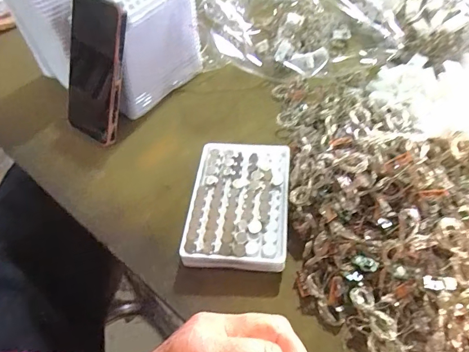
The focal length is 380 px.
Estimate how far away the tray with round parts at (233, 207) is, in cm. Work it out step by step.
Edges: (233, 143), (233, 269)
Real size ≈ 12.7 cm
Size in the image = 269 − 143 = 126 px
Depth = focal length × real size / size in the image = 380 × 12.7 / 126 = 38.3 cm
